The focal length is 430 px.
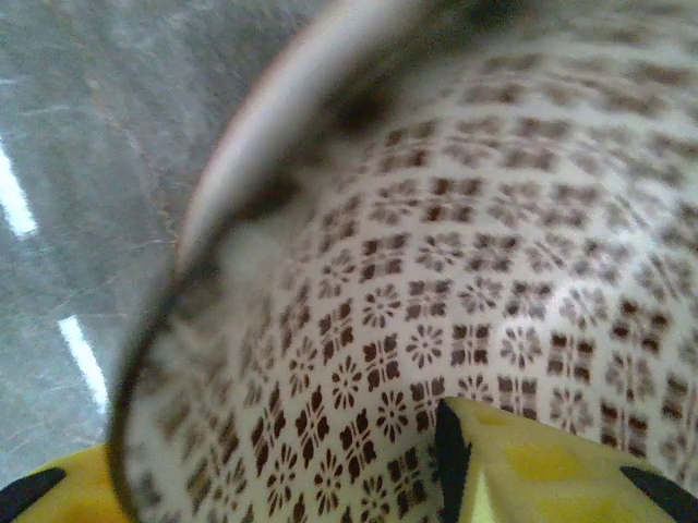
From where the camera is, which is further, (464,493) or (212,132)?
(212,132)

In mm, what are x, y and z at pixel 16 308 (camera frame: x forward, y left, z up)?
(101, 78, -11)

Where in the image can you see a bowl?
(436,283)

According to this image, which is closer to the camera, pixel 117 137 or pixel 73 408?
pixel 117 137

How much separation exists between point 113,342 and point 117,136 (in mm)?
52

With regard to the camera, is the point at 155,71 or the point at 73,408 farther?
the point at 73,408

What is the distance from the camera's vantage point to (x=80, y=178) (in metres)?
0.09

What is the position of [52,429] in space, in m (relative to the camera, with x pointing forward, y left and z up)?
(0.116, 0.079, -0.046)

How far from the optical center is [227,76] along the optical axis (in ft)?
0.29

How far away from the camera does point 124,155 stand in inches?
3.61

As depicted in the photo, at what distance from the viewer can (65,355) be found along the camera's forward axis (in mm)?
108

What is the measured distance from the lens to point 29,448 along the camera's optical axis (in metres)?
0.12

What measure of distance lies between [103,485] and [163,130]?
6.8 cm

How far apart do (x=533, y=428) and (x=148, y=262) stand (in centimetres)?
8.9

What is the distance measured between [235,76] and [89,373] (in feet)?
0.27

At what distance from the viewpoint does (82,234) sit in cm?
9.7

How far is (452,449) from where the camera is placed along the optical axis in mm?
79

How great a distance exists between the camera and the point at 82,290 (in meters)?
0.10
